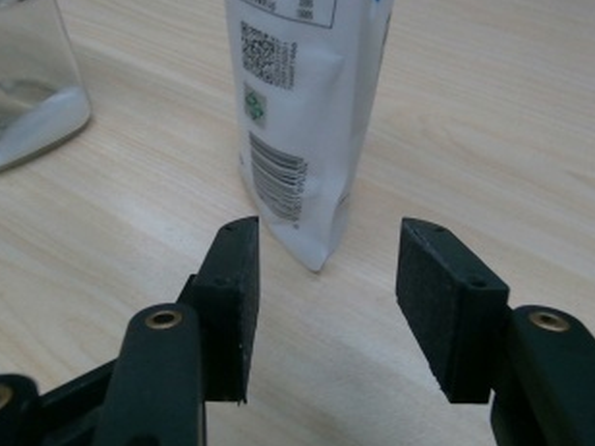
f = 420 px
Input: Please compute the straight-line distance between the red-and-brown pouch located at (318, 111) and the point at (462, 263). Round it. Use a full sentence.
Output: I don't see any red-and-brown pouch in this image.
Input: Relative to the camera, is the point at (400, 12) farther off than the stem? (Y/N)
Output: I can't tell, because I don't see any stem.
